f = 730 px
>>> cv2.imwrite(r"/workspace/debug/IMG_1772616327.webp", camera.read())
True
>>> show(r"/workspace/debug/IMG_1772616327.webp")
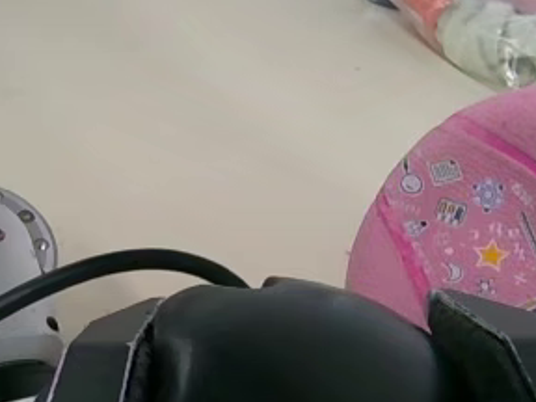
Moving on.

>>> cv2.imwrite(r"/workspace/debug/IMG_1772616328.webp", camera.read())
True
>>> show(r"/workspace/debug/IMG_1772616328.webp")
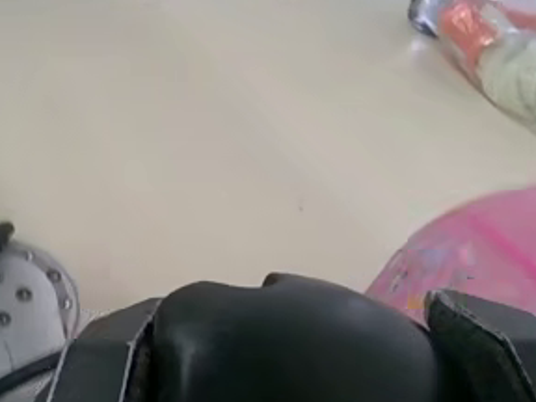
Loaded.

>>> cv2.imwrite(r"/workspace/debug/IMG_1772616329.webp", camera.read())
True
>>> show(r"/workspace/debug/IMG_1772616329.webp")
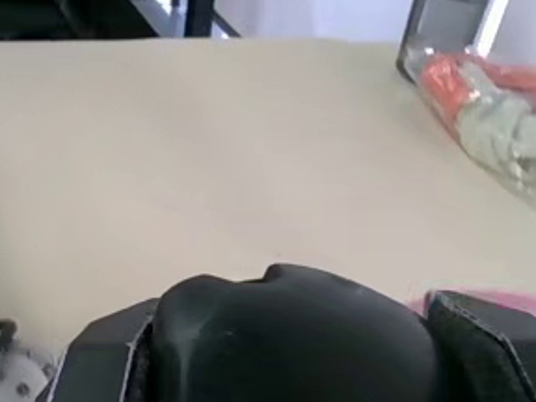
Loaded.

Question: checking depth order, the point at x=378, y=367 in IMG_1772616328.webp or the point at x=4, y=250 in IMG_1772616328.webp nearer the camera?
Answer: The point at x=378, y=367 in IMG_1772616328.webp.

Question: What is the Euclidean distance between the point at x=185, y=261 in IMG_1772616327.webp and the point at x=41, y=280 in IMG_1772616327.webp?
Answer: 0.041 m.

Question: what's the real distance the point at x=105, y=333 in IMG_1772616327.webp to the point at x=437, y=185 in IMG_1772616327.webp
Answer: 0.186 m.

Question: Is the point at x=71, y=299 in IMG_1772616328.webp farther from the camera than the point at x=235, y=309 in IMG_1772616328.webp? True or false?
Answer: True.

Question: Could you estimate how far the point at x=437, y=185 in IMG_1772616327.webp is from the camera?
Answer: 0.245 m.

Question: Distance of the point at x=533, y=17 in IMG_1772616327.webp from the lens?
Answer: 0.699 m.

